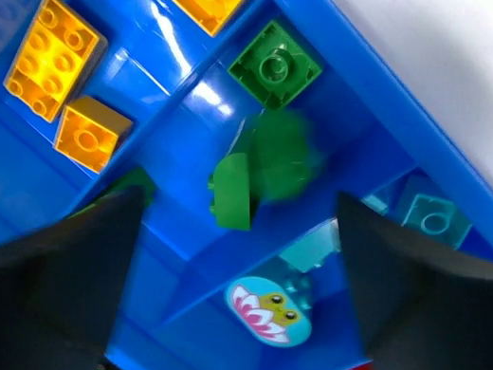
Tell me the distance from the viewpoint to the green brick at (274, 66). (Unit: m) 0.173 m or so.
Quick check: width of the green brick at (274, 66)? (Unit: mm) Something like 32 mm.
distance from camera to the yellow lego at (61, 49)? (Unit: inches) The depth is 7.5 in.
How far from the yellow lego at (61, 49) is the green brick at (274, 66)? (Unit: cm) ~11.1 cm
